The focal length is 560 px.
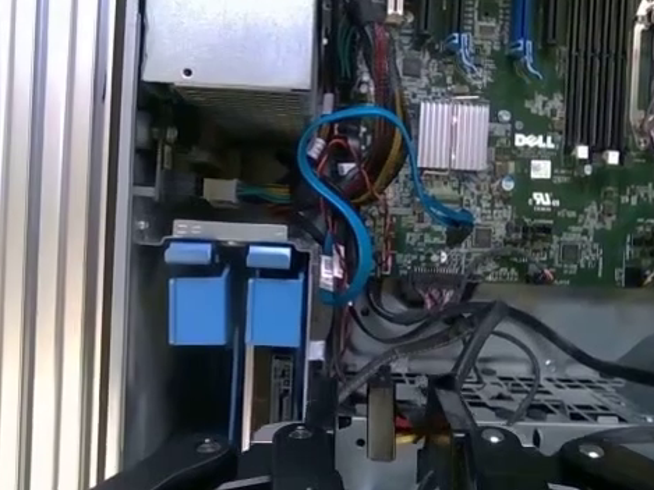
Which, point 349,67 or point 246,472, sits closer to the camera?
point 246,472

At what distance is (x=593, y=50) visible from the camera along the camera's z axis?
1.136 feet

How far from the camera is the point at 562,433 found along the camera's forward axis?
10.91 inches

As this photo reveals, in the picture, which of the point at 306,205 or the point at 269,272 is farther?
the point at 306,205

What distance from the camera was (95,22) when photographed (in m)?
0.360

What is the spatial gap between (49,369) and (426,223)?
263mm

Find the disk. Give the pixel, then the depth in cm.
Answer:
(207,308), 21.6 cm

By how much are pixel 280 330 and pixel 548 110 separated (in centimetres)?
24.2

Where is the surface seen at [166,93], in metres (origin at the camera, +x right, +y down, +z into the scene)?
(-0.064, -0.060, 0.219)

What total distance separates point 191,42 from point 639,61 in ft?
0.975

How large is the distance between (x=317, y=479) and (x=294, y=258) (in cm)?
12.9

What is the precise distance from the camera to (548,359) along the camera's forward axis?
36.6cm

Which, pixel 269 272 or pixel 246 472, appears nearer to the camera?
pixel 246 472

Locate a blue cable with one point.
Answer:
(346, 209)

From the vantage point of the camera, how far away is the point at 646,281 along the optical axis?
351mm

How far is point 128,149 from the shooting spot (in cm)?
20.1

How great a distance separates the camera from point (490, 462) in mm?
100

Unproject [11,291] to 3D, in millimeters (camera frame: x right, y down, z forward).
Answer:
(-206, 30, 362)

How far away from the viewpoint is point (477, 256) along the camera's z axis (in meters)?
0.352
